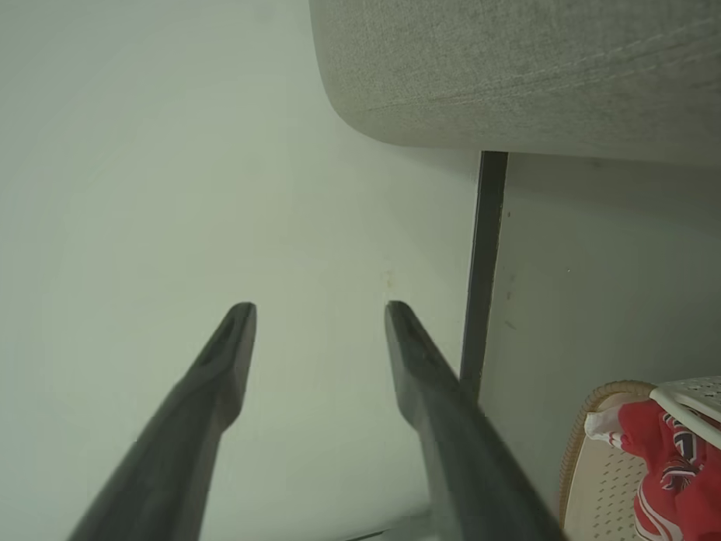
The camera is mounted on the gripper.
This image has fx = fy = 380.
Q1. How far away from the viewer does point (26, 262) sit? Measure in centimeters. Answer in a sentence.
A1. That's 45.1 centimetres.

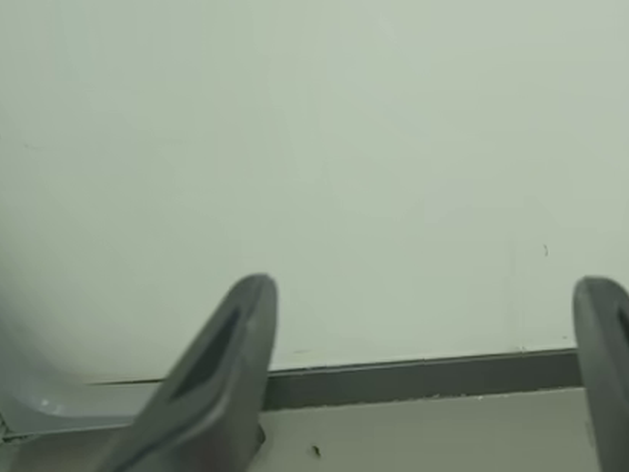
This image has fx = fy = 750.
Q2. How far away from the viewer does point (419, 69) sit? Measure in centimeters. Answer in a sentence.
A2. That's 55.1 centimetres.

